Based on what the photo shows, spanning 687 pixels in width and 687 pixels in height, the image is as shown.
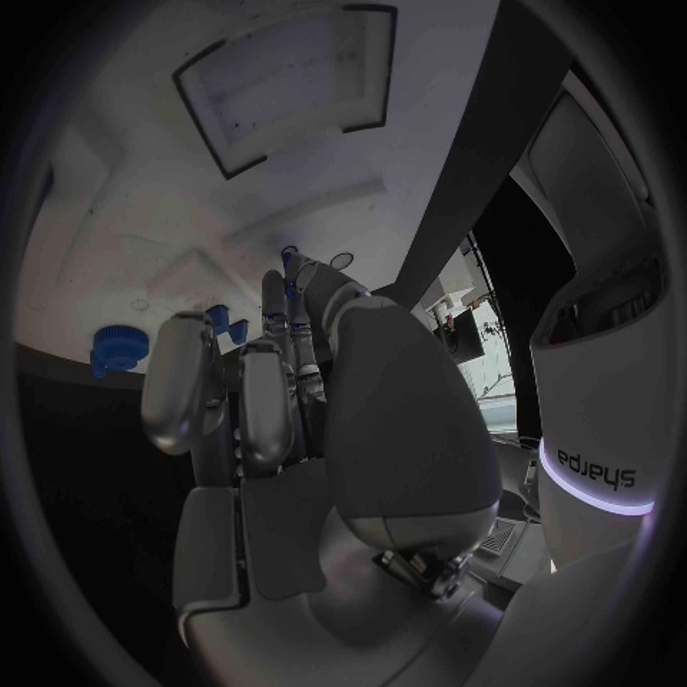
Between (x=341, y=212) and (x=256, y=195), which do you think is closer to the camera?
(x=256, y=195)

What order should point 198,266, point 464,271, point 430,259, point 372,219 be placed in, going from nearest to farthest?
point 198,266 < point 372,219 < point 430,259 < point 464,271

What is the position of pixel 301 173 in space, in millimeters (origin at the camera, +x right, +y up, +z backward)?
(-20, 72, -87)

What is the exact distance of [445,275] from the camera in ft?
4.466

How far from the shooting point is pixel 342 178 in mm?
97

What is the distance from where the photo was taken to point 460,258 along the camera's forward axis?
147.7 centimetres

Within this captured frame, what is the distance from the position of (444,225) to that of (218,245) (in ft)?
0.695

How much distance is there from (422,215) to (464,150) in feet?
0.201

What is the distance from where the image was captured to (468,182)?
12.5 cm

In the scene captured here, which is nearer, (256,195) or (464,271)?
(256,195)

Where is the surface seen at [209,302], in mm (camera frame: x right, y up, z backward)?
(-110, 27, -141)

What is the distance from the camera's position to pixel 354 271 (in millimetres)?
194

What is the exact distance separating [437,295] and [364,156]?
1.532 meters

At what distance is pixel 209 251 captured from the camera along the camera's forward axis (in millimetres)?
103

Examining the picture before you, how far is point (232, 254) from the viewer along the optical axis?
11.3cm

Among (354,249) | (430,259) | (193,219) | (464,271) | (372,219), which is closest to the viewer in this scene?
(193,219)

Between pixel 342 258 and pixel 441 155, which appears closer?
pixel 441 155

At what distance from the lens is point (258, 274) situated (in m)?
0.140

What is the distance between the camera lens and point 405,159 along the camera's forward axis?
0.095 metres

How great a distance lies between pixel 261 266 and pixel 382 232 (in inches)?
4.07

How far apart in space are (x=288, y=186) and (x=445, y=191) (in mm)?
129

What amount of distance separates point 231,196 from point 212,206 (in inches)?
0.44

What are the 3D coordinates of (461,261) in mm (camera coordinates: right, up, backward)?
(1113, 591, -1478)
